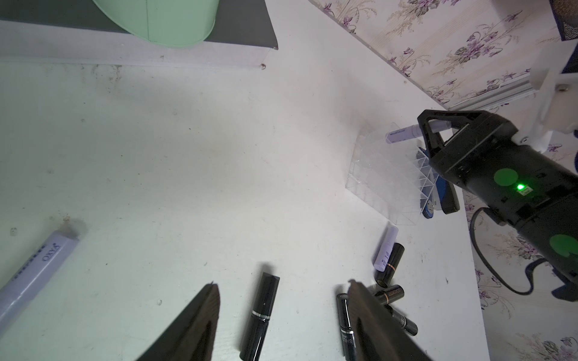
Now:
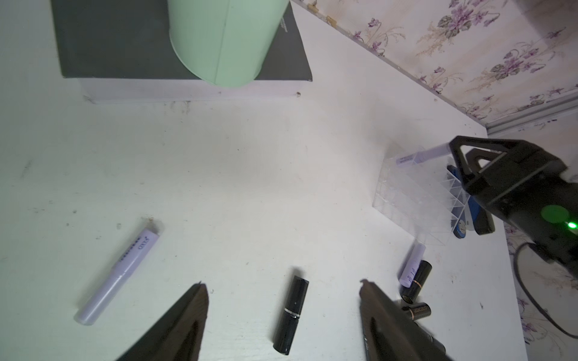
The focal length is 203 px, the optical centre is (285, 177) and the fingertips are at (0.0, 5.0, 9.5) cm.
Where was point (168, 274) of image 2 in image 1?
[95, 289]
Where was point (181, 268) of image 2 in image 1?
[114, 278]
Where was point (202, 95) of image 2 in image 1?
[137, 58]
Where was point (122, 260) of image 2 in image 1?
[17, 278]
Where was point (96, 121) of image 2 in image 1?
out of view
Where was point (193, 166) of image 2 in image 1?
[127, 149]
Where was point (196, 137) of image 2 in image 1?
[132, 113]
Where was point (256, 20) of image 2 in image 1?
out of view
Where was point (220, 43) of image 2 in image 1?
out of view
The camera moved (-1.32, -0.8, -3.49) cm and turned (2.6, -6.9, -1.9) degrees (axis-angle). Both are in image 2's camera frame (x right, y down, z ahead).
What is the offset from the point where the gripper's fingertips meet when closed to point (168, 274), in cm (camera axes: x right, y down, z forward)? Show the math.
Match in image 1: (95, 289)
Lens distortion: small
With the camera's turn undone = (95, 289) rotated by (-2.6, 6.9, 1.9) degrees = (129, 284)
Disparity in x = 129 − 168 = -39 px
Pixels from centre = 129 − 285 = -156 px
Depth = (focal length × move right − pixels from centre × move ahead) ÷ disparity = (203 × (-1.32) − (-156) × (-3.49)) ÷ (-39) = (-267.96 − 544.44) ÷ (-39) = -812.4 ÷ (-39) = 20.8 cm
Right of the camera ≈ -12.0 cm
Down from the camera ≈ 9.3 cm
Offset = (right, down, depth) − fingertips = (-12.0, 9.3, 20.8) − (0.0, 5.0, 9.5) = (-12.0, 4.3, 11.3) cm
Would the fingertips close on that exact spot? no
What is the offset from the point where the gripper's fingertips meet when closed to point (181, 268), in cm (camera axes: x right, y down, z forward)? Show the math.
Match in image 1: (114, 278)
Lens distortion: small
With the camera's turn undone = (114, 278) rotated by (-2.6, 6.9, 1.9) degrees = (146, 275)
Disparity in x = 146 − 181 = -35 px
Pixels from centre = 146 − 285 = -139 px
Depth = (focal length × move right − pixels from centre × move ahead) ÷ disparity = (203 × (-1.32) − (-139) × (-3.49)) ÷ (-35) = (-267.96 − 485.11) ÷ (-35) = -753.07 ÷ (-35) = 21.5 cm
Right of the camera ≈ -11.0 cm
Down from the camera ≈ 9.0 cm
Offset = (right, down, depth) − fingertips = (-11.0, 9.0, 21.5) − (0.0, 5.0, 9.5) = (-11.0, 4.0, 12.0) cm
Would the fingertips close on that exact spot? no
